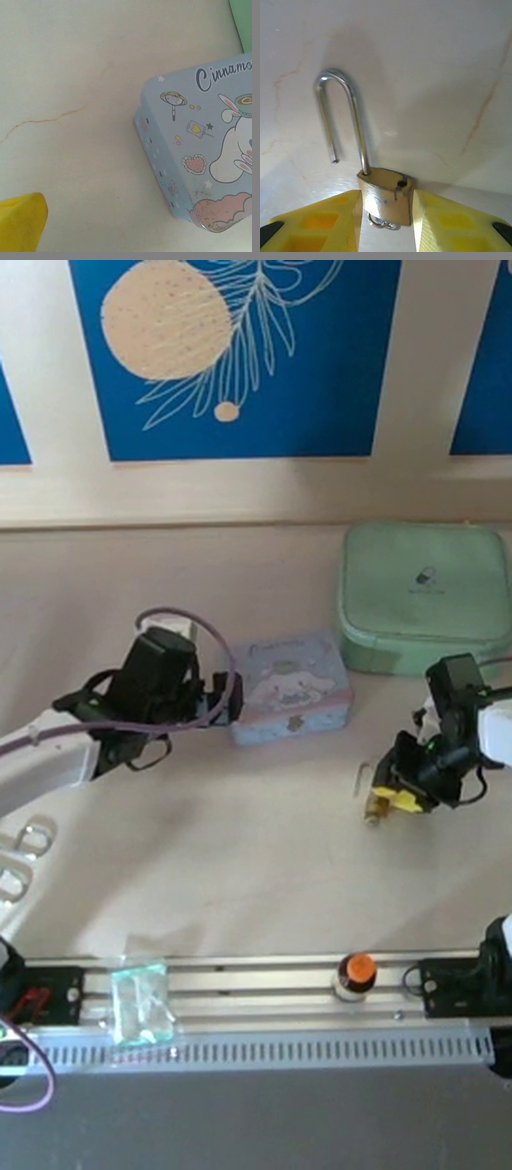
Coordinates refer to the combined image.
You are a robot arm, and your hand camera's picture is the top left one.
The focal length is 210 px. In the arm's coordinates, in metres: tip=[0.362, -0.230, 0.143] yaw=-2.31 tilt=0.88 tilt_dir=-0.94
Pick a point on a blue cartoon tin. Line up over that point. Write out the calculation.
Blue cartoon tin: at (224, 136)
Where the gripper would land: (122, 205)
Gap right in the picture ≈ 0.075 m
Gap up in the picture ≈ 0.052 m
Picture right, in the arm's axes = (cos(yaw), sin(yaw)) = (cos(-2.31), sin(-2.31)) = (-0.674, -0.739)
Picture up, in the arm's axes = (-sin(yaw), cos(yaw)) = (0.739, -0.674)
Move = gap right · picture right + gap up · picture up = 0.075 · (-0.674, -0.739) + 0.052 · (0.739, -0.674) = (-0.012, -0.090) m
Target = tip + move = (0.362, -0.230) + (-0.012, -0.090) = (0.350, -0.320) m
Distance to move = √((-0.012)² + (-0.090)²) = 0.091 m
Lined up before the move (within 0.02 m)? 0.091 ≥ 0.02, so no
